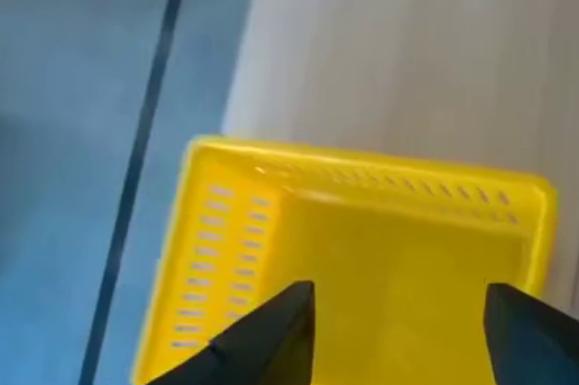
Forward gap along the approach axis between gripper tips and the yellow basket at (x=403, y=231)? Tell me briefly. Roughly 11.6cm ahead of the tips.
hand lined up w/ the yellow basket to within 1cm? no
